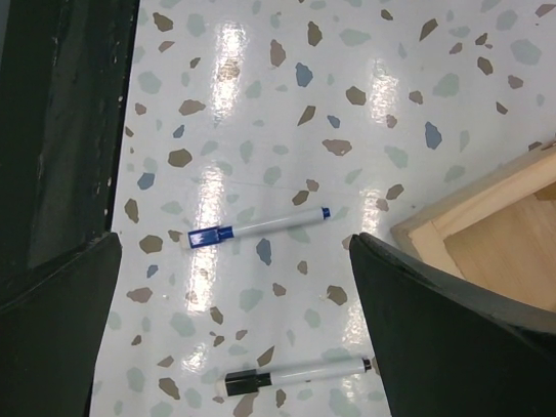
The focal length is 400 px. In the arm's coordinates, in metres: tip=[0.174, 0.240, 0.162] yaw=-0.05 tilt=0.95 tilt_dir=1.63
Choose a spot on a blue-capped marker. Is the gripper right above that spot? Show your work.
Blue-capped marker: at (198, 239)
Where the gripper would land: (265, 231)
Gap right in the image ≈ -0.050 m
Gap up in the image ≈ -0.005 m
Image right, in the arm's axes = (cos(yaw), sin(yaw)) = (cos(-0.05), sin(-0.05)) = (0.999, -0.050)
Image up, in the arm's axes = (-sin(yaw), cos(yaw)) = (0.050, 0.999)
Move = gap right × image right + gap up × image up = -0.050 × (0.999, -0.050) + (-0.005) × (0.050, 0.999) = (-0.050, -0.002) m
New position = tip + move = (0.174, 0.240) + (-0.050, -0.002) = (0.124, 0.238) m
Length of the move = √((-0.050)² + (-0.002)²) = 0.050 m
Lined up (within 0.02 m)? 0.050 ≥ 0.02, so no
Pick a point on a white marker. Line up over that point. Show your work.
White marker: at (243, 382)
Where the gripper would land: (265, 231)
Gap right in the image ≈ -0.016 m
Gap up in the image ≈ -0.108 m
Image right, in the arm's axes = (cos(yaw), sin(yaw)) = (cos(-0.05), sin(-0.05)) = (0.999, -0.050)
Image up, in the arm's axes = (-sin(yaw), cos(yaw)) = (0.050, 0.999)
Move = gap right × image right + gap up × image up = -0.016 × (0.999, -0.050) + (-0.108) × (0.050, 0.999) = (-0.021, -0.107) m
New position = tip + move = (0.174, 0.240) + (-0.021, -0.107) = (0.153, 0.133) m
Length of the move = √((-0.021)² + (-0.107)²) = 0.109 m
Lined up before moving (within 0.02 m)? 0.109 ≥ 0.02, so no
